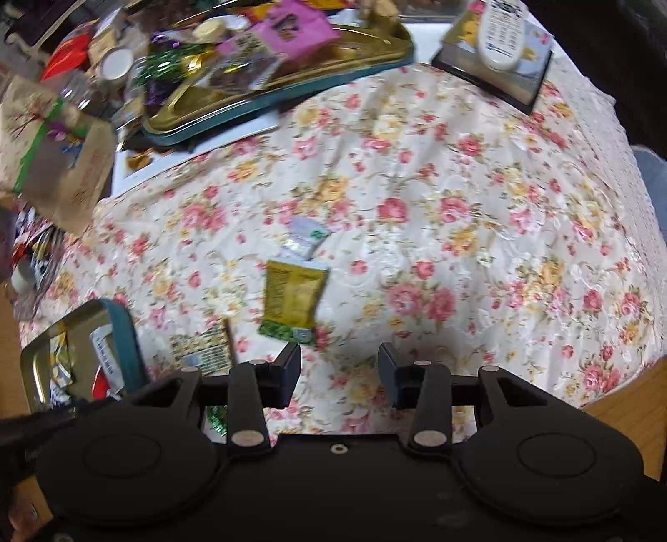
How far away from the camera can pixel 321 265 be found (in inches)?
10.18

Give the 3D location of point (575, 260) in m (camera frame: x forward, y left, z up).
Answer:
(0.230, -0.219, 0.012)

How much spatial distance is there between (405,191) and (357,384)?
16.8 cm

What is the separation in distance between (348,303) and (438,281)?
0.077 meters

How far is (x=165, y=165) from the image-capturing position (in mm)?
283

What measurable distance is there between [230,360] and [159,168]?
8.62 inches

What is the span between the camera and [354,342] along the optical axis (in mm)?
250

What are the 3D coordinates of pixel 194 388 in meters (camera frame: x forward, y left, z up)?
(0.074, 0.040, -0.031)

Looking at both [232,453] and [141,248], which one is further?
[141,248]

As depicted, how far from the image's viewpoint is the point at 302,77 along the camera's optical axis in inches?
9.80

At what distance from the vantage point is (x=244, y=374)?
86 millimetres

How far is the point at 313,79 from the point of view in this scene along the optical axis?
251 mm

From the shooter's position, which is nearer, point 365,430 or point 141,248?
point 365,430

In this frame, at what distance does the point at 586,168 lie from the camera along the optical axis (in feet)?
0.754

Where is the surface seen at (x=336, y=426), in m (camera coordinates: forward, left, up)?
(0.242, 0.004, -0.129)

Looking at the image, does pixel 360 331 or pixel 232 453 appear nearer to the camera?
pixel 232 453

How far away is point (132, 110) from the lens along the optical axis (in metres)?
0.270

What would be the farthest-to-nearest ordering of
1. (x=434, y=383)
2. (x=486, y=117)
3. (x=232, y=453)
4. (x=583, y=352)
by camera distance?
(x=486, y=117)
(x=583, y=352)
(x=434, y=383)
(x=232, y=453)

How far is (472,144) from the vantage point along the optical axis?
25.9 centimetres

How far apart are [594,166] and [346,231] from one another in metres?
0.279

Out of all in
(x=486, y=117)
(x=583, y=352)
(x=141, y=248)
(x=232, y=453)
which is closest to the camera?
(x=232, y=453)

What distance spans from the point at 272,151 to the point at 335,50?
128 mm

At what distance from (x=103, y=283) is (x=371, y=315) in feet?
1.037
